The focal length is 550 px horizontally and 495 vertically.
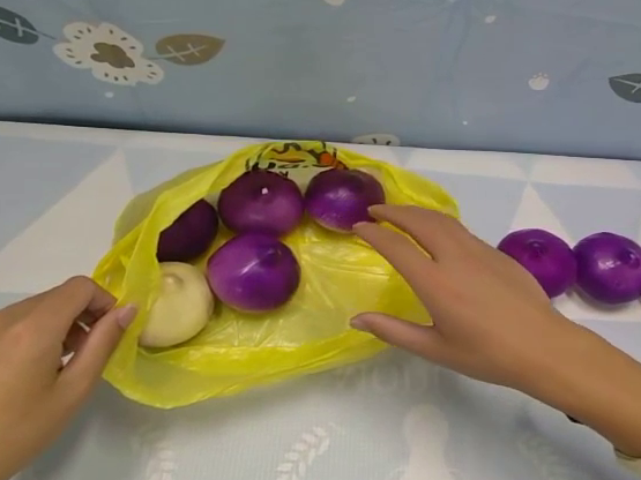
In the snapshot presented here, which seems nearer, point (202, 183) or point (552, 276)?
point (202, 183)

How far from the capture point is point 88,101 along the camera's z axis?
604 millimetres

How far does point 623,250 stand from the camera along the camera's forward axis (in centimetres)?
49.2

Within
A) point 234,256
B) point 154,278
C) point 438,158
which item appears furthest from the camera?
point 438,158

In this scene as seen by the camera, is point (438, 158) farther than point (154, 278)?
Yes

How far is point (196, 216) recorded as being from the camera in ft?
1.707

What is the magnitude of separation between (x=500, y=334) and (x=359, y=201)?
227 millimetres

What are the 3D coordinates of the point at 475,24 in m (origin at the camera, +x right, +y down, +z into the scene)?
(0.145, -0.225, 0.478)

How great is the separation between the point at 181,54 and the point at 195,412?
1.133 ft

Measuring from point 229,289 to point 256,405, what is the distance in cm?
10.4

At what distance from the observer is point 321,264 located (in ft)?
1.773

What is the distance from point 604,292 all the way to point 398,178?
23.9 cm

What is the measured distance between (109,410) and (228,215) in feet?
0.636

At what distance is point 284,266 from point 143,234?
0.126 meters

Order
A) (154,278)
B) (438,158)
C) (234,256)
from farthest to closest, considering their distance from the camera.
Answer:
(438,158), (234,256), (154,278)

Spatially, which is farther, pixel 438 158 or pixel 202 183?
pixel 438 158

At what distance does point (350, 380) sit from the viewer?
488mm

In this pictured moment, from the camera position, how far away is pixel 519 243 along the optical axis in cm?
49.6

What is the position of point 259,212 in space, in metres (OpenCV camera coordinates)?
(-0.055, -0.029, 0.520)

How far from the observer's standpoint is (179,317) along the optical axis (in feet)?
1.527

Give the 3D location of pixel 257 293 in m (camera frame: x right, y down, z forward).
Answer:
(-0.050, 0.047, 0.470)

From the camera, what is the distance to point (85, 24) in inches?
19.64

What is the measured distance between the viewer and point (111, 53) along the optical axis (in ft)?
1.745
